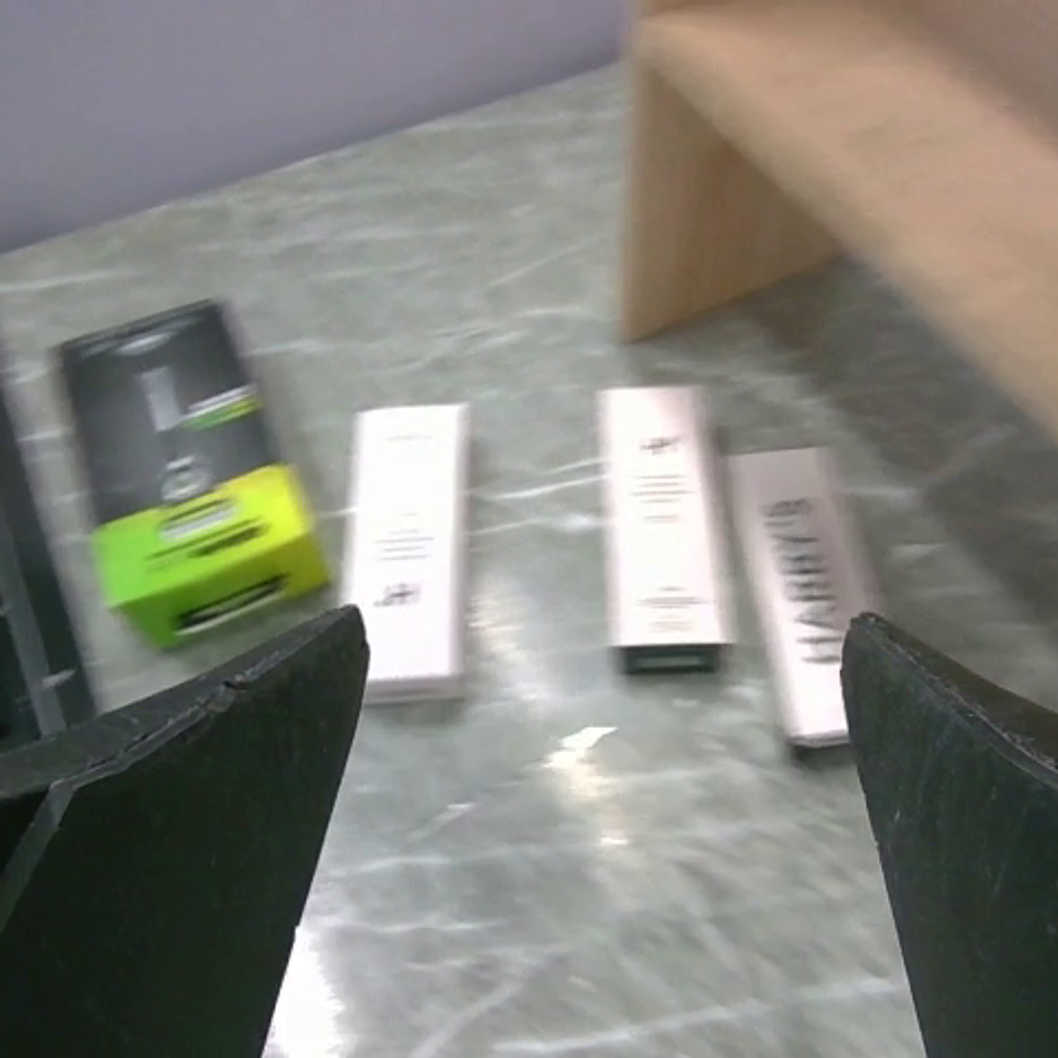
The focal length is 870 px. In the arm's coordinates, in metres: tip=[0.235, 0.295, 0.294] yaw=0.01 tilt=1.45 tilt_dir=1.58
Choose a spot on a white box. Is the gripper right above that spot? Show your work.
White box: pixel (406, 530)
Where the gripper would land: (608, 914)
Offset right in the picture ≈ -0.109 m
Offset up in the picture ≈ 0.178 m
Picture right, in the arm's axes = (cos(yaw), sin(yaw)) = (cos(0.01), sin(0.01)) = (1.000, 0.010)
Picture up, in the arm's axes = (-sin(yaw), cos(yaw)) = (-0.010, 1.000)
Move = offset right × picture right + offset up × picture up = -0.109 × (1.000, 0.010) + 0.178 × (-0.010, 1.000) = (-0.111, 0.177) m
Goal = tip + move = (0.235, 0.295) + (-0.111, 0.177) = (0.124, 0.472) m
Distance to move = √((-0.111)² + 0.177²) = 0.209 m
Lined up (within 0.02 m)? 0.209 ≥ 0.02, so no
